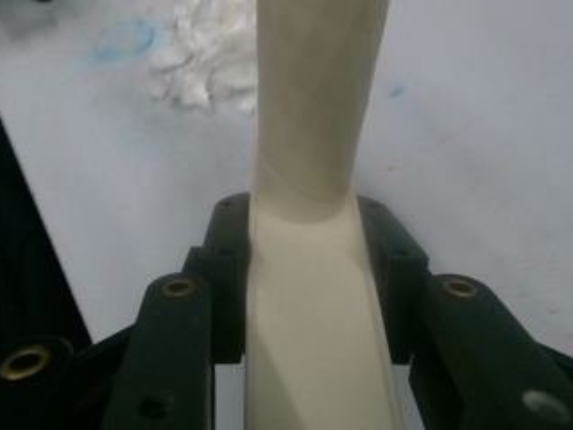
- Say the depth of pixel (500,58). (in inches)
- 10.2 in
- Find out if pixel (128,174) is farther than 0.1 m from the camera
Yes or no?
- yes
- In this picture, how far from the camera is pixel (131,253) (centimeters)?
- 21.3 cm
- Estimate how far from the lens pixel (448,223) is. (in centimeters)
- 21.0 cm
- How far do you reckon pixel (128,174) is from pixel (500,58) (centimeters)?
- 25.2 cm
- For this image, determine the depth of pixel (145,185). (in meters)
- 0.233 m
